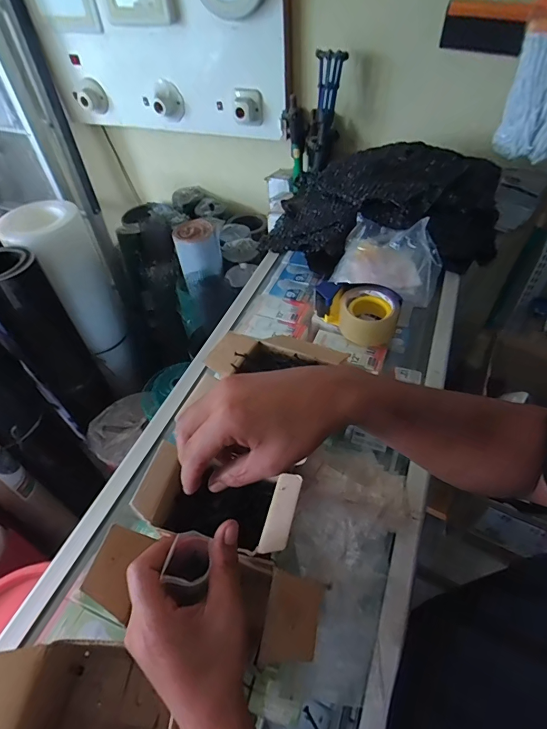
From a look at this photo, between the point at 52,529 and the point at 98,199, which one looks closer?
the point at 52,529

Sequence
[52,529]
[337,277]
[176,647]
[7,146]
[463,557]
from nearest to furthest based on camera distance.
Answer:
[176,647]
[337,277]
[463,557]
[52,529]
[7,146]

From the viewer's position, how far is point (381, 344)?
27.18 inches

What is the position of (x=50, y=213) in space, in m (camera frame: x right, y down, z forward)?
(-0.689, -0.468, 1.242)

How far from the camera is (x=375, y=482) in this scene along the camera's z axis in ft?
1.62

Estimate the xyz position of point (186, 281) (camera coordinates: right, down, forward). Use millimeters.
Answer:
(-246, -237, 1140)

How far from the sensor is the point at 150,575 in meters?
0.29

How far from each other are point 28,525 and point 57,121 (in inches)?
54.74

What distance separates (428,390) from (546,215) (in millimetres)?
1026

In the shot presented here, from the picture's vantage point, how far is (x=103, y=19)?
116.3 centimetres

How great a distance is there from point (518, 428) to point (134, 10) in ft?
4.57

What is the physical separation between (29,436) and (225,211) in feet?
3.27

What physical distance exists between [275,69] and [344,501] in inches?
44.86

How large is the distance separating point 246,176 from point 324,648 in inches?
56.60

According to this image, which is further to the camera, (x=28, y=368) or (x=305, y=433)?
(x=28, y=368)

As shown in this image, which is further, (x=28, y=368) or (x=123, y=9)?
(x=28, y=368)

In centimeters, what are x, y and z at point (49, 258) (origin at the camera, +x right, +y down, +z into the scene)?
(-68.4, -32.3, 122.9)

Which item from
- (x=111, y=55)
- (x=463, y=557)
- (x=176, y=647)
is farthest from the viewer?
(x=111, y=55)

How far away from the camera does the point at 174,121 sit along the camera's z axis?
127.6 centimetres

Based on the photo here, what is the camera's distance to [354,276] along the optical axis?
741 millimetres

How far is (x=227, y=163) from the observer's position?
4.730ft

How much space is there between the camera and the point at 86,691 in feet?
1.25

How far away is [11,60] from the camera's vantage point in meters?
1.27
